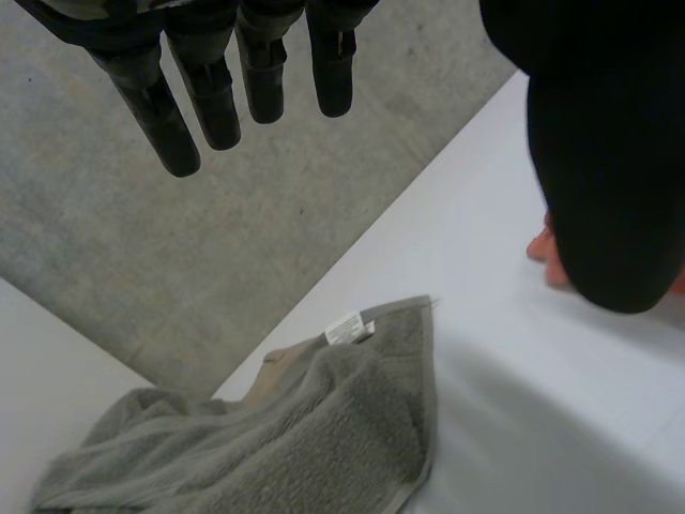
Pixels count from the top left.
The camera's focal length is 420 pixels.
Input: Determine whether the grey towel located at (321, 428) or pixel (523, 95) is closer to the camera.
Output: grey towel located at (321, 428)
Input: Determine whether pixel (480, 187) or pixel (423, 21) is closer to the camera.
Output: pixel (480, 187)
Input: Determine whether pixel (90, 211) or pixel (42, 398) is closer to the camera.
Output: pixel (42, 398)
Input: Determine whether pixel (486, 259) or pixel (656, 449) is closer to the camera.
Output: pixel (656, 449)
